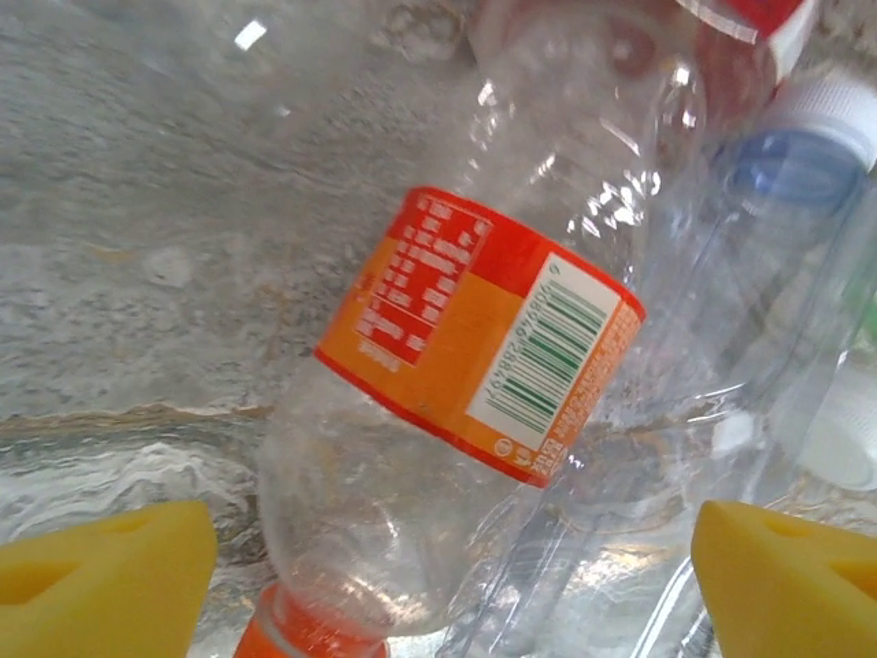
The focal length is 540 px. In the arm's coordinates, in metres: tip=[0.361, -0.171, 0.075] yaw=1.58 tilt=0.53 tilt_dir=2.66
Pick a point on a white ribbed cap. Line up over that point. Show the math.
White ribbed cap: pixel (832, 106)
Going straight down, the gripper lands at: (443, 519)
Gap right in the image: about 0.103 m
Gap up in the image: about 0.091 m
Image right, in the arm's axes = (cos(yaw), sin(yaw)) = (cos(1.58), sin(1.58)) = (-0.009, 1.000)
Image up, in the arm's axes = (-sin(yaw), cos(yaw)) = (-1.000, -0.009)
Move = gap right * image right + gap up * image up = 0.103 * (-0.009, 1.000) + 0.091 * (-1.000, -0.009) = (-0.092, 0.102) m
New position = tip + move = (0.361, -0.171) + (-0.092, 0.102) = (0.269, -0.069) m
Distance to move = sqrt((-0.092)^2 + 0.102^2) = 0.137 m
Already lined up (within 0.02 m)? 0.137 >= 0.02, so no
